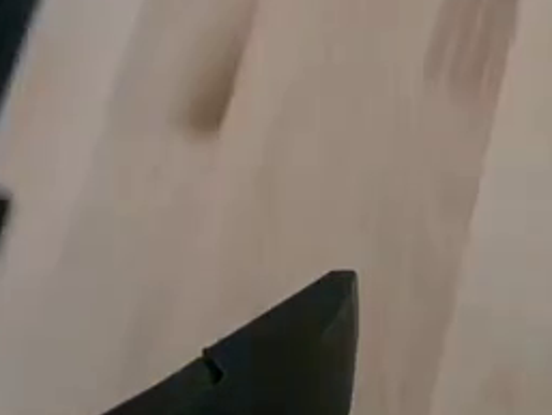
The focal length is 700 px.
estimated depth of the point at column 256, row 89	25.4 cm
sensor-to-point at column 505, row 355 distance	20.4 cm
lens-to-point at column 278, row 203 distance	24.2 cm
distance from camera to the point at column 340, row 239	23.1 cm
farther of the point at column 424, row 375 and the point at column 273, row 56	the point at column 273, row 56
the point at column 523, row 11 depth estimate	22.2 cm
